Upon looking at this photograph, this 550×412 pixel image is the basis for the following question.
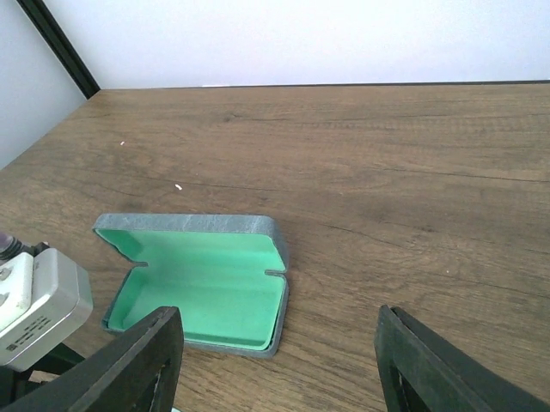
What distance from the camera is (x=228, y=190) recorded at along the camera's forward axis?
0.400 metres

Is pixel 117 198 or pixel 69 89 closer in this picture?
pixel 117 198

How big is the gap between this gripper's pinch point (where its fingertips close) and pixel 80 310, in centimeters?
10.9

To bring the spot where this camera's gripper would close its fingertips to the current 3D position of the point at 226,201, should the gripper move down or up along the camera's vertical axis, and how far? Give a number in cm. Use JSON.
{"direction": "up", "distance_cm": 4.0}

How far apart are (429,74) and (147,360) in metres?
0.516

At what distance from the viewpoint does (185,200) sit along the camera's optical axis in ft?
1.334

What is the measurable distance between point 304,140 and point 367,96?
0.390 ft

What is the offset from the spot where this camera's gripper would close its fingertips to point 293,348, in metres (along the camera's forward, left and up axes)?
(0.162, -0.014, -0.076)

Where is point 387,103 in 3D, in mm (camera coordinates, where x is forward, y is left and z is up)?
(444, -151, 137)

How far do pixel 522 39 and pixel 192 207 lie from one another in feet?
1.458

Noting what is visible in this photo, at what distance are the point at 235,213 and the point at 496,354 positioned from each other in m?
0.260

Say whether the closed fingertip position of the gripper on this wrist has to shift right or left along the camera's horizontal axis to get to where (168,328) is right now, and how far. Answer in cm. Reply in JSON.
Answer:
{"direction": "left", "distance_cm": 3.0}

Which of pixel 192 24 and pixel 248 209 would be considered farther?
pixel 192 24

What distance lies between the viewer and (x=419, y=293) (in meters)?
0.263

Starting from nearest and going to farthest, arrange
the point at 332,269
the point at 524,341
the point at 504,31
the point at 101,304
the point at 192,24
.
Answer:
the point at 524,341, the point at 332,269, the point at 101,304, the point at 504,31, the point at 192,24

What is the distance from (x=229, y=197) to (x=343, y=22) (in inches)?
11.54

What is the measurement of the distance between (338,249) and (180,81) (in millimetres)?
509

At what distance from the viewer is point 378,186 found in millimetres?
349

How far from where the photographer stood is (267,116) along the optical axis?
1.616ft

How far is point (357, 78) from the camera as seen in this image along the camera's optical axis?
515 mm

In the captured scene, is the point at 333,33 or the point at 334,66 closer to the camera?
the point at 333,33

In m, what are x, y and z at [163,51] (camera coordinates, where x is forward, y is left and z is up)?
(0.614, 0.202, 0.285)

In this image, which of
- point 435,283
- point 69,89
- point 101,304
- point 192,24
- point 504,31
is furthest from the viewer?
point 69,89

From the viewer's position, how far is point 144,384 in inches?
3.06

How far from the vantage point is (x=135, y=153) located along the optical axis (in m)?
0.510

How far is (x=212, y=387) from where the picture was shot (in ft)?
0.827

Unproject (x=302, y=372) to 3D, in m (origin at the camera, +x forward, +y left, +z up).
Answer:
(0.244, -0.021, -0.123)
